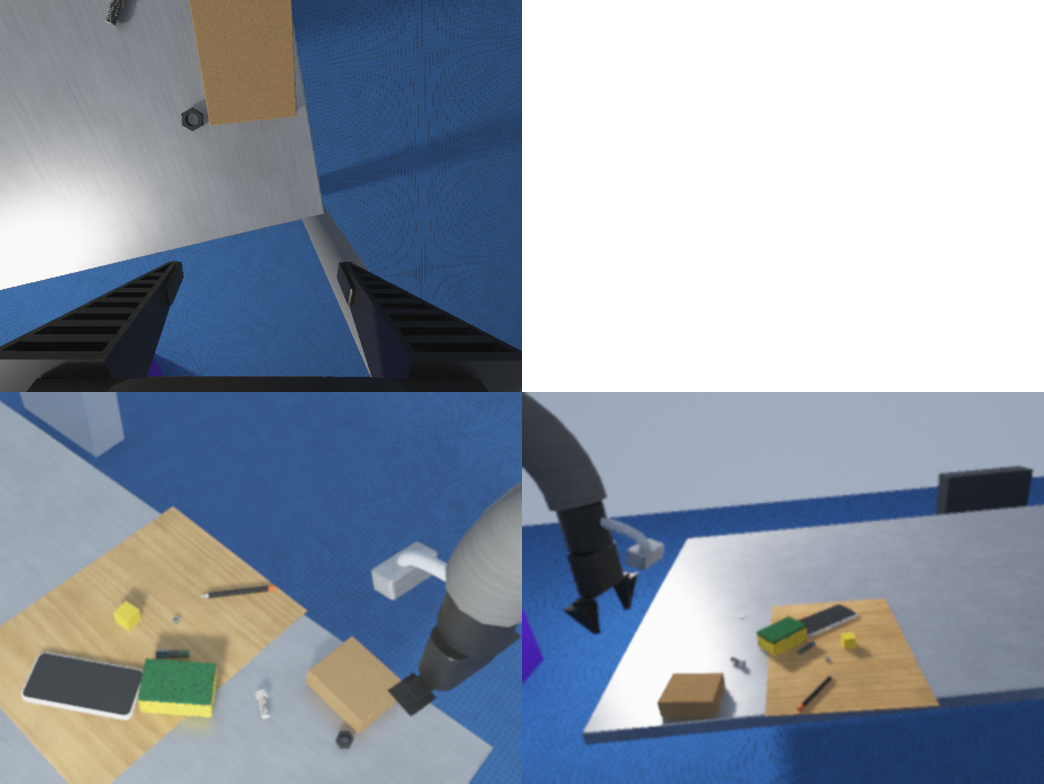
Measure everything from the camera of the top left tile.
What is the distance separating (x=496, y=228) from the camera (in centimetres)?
117.2

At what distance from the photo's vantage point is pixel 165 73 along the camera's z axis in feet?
0.75

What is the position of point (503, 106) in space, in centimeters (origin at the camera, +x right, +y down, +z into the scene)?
(96.8, -35.9, 95.7)

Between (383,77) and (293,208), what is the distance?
2.859ft

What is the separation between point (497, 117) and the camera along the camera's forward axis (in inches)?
38.31

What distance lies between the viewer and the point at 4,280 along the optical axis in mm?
308

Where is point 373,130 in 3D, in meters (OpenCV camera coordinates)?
(0.452, -0.262, 0.972)

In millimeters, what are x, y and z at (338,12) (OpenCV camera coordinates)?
(267, -626, 817)

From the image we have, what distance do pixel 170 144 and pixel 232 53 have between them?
0.11 meters

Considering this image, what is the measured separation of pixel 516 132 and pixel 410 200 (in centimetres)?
49.1

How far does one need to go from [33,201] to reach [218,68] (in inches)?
9.99

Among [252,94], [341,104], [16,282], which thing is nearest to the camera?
[252,94]

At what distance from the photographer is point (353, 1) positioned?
80.7 centimetres

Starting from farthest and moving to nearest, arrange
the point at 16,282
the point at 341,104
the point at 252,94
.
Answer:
the point at 341,104, the point at 16,282, the point at 252,94

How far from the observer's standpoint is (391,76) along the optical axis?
899 mm

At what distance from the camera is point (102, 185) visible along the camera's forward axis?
268 mm

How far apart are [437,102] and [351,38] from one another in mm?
428

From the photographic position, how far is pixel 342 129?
0.96 m

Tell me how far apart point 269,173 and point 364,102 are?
838mm

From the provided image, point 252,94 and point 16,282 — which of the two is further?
point 16,282

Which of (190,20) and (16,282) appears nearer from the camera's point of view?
(190,20)

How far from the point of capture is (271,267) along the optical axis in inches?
47.21
